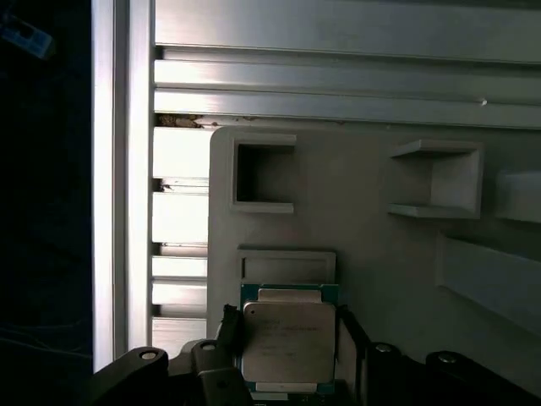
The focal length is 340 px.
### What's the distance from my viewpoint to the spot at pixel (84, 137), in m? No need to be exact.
Around 1.02 m

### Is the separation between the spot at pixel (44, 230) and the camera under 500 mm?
No

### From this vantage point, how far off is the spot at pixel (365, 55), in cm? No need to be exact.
Around 20 cm

